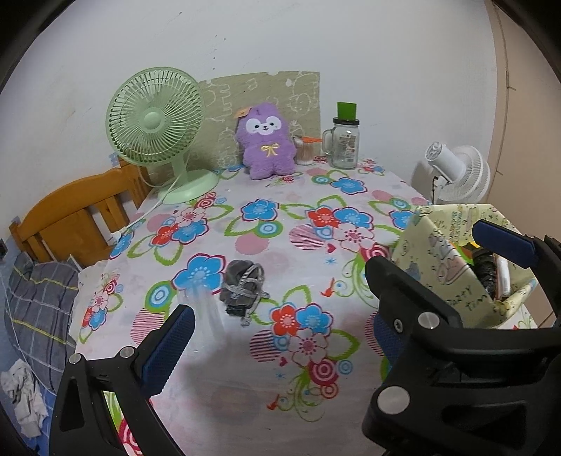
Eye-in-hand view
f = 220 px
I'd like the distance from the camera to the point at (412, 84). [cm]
Looks like 51.9 cm.

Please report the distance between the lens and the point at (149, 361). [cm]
About 6.4 cm.

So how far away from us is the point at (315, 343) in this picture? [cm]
The point at (315, 343) sits about 20.8 cm away.

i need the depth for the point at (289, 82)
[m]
The depth is 0.497 m.

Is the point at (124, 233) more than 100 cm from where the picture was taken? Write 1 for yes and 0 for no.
0

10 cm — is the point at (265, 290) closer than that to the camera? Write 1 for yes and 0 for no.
0

